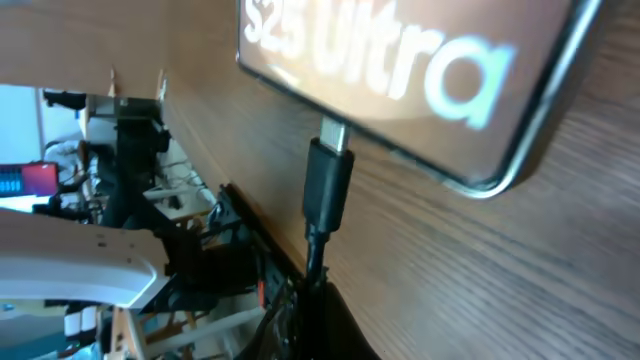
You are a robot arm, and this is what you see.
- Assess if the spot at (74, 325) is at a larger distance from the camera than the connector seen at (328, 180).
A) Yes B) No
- A
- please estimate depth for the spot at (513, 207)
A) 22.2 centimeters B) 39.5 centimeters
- A
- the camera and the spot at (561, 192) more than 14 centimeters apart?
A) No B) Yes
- B
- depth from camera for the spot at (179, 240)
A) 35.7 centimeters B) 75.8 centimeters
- A
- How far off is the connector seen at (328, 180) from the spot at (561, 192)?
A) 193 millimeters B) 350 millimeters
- A
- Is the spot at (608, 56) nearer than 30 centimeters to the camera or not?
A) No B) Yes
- B
